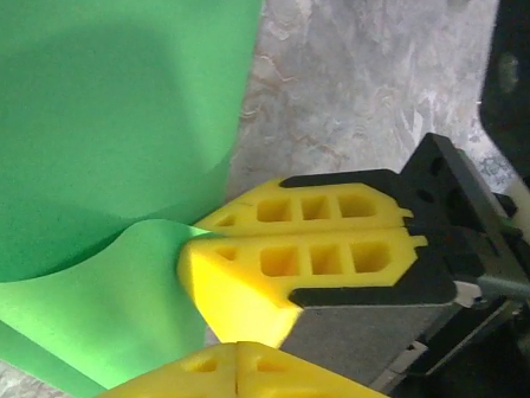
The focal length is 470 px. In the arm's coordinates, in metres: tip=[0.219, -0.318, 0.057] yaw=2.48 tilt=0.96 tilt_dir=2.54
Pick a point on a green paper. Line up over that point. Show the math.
Green paper: pixel (45, 63)
Going straight down, the gripper lands at: (106, 303)
Offset right in the picture ≈ -0.004 m
Offset up in the picture ≈ 0.058 m
Picture right, in the arm's axes = (cos(yaw), sin(yaw)) = (cos(2.48), sin(2.48)) = (-0.789, 0.614)
Picture up, in the arm's axes = (-sin(yaw), cos(yaw)) = (-0.614, -0.789)
Move = offset right · picture right + offset up · picture up = -0.004 · (-0.789, 0.614) + 0.058 · (-0.614, -0.789) = (-0.032, -0.048) m
New position = tip + move = (0.219, -0.318) + (-0.032, -0.048) = (0.187, -0.366) m
Length of the move = √((-0.032)² + (-0.048)²) = 0.058 m
Lined up already (within 0.02 m)? 0.058 ≥ 0.02, so no
